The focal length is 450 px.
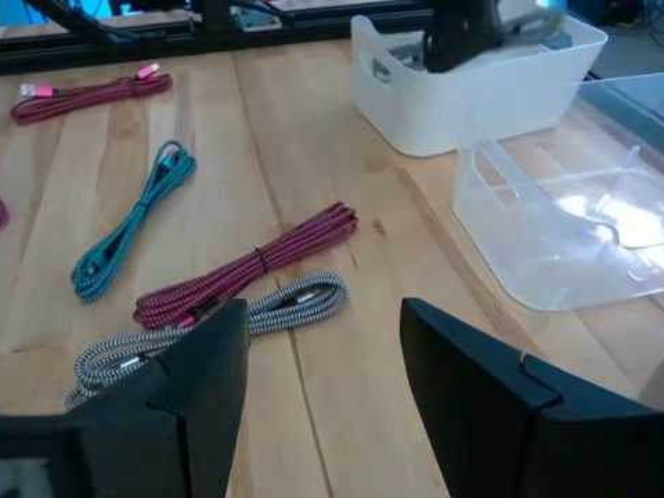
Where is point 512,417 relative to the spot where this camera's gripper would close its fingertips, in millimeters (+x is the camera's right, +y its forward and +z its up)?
(25, -42, -6)

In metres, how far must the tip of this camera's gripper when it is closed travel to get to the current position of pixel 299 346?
0.159

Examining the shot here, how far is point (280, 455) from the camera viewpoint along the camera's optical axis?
0.219 meters

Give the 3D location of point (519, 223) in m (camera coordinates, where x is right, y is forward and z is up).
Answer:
(0.108, 0.270, 0.015)

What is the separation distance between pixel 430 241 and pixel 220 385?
0.272 metres

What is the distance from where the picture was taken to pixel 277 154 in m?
0.403

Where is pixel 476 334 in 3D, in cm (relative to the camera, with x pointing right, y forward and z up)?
(2.8, 8.9, -1.6)

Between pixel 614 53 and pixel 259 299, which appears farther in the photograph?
pixel 614 53

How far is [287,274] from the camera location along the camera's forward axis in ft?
0.989

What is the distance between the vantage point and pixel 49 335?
0.258m

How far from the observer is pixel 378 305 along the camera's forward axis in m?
0.287

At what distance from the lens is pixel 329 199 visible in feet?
1.181

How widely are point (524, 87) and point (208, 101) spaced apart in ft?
1.004

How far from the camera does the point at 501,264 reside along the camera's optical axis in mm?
304

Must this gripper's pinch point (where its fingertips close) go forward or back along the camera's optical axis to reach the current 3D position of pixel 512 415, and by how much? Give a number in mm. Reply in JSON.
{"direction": "back", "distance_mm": 42}

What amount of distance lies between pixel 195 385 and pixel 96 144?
41.8 cm

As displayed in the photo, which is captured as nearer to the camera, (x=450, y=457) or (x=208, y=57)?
(x=450, y=457)

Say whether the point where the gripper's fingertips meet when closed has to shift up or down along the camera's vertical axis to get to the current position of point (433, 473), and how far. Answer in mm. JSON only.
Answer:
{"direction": "down", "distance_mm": 89}

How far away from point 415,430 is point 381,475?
0.029m

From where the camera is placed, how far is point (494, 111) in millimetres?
403

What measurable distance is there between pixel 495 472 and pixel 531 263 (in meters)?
0.223

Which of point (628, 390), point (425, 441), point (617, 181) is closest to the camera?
point (425, 441)

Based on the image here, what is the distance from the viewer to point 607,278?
0.274 m

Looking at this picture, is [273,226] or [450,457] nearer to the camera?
[450,457]

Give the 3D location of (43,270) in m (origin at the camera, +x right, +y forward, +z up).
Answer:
(-0.200, 0.294, -0.015)

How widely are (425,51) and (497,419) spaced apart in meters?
0.333

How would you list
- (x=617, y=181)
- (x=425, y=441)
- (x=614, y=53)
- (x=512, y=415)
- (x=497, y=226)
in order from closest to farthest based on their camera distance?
(x=512, y=415), (x=425, y=441), (x=497, y=226), (x=617, y=181), (x=614, y=53)
